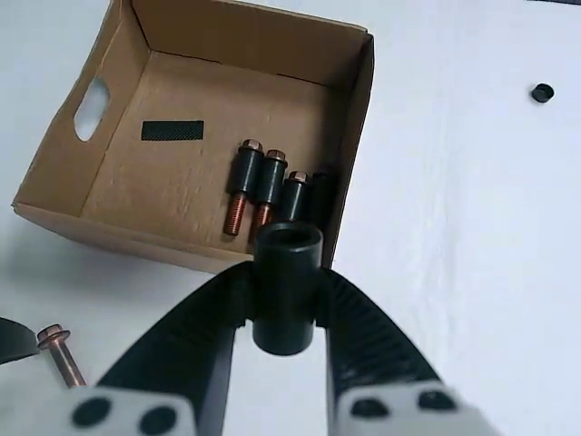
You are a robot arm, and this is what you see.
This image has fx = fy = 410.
Query: How far is the spot at pixel (26, 80) from where the picture was taken?
Result: 13.6 inches
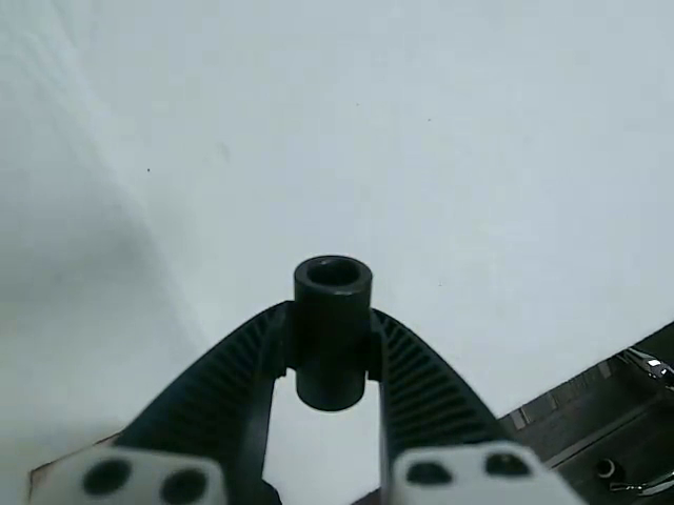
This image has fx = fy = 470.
Query: How far is the spot at pixel (95, 456) from where the picture was taken?
Result: 3.0 inches
